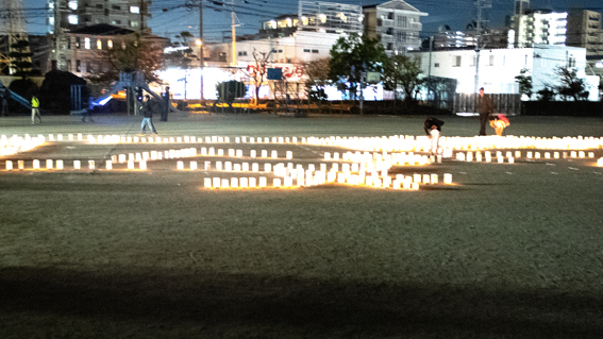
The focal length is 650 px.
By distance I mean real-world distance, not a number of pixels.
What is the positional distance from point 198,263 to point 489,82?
6762cm

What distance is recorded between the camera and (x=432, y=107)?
5549cm

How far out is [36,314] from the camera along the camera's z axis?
17.8ft

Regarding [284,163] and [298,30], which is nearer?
[284,163]

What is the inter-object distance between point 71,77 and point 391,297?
4834cm

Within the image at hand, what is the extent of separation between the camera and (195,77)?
64.8m

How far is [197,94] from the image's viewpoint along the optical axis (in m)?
65.0

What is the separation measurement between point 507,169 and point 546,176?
4.53 feet

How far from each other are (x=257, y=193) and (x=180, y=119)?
2977 centimetres

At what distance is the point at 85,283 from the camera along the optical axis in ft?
20.6

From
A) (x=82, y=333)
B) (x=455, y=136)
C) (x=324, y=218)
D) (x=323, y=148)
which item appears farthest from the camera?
(x=455, y=136)

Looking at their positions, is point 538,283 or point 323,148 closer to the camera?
point 538,283

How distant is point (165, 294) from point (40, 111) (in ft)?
151

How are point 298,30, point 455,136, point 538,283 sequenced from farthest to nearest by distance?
point 298,30 → point 455,136 → point 538,283

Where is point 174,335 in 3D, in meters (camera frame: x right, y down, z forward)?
(-0.94, 1.24, 4.97)

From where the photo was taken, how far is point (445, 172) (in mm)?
15017

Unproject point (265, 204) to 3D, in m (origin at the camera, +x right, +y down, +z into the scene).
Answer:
(-0.58, 0.56, 10.59)

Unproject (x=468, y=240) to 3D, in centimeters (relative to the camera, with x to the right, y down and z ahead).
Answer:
(207, 88, 805)

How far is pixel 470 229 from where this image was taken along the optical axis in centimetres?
876

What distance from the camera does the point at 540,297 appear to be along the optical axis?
5855 millimetres

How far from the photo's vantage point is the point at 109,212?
991 centimetres

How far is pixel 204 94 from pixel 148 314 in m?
60.6
